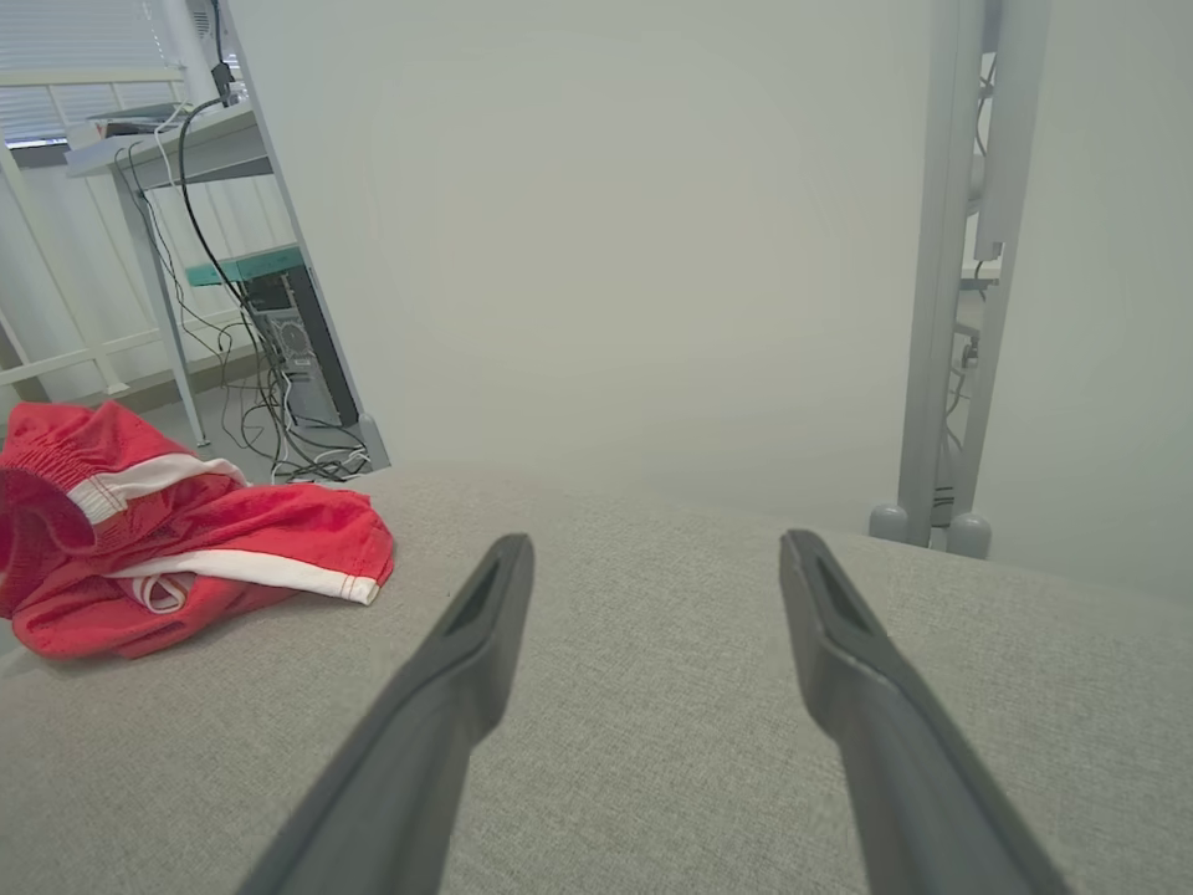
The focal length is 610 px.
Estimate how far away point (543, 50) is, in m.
0.625
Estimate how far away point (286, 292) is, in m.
1.625
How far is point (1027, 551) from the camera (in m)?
0.605
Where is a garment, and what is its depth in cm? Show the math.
Pixel: (116, 542)
Edges: (160, 433), (163, 647)
Apparent span = sqrt((163 - 160)^2 + (647 - 433)^2) = 214 px
Real span: about 12.7 cm
Depth = focal length * real span / apparent span = 610 * 12.7 / 214 = 36.2 cm
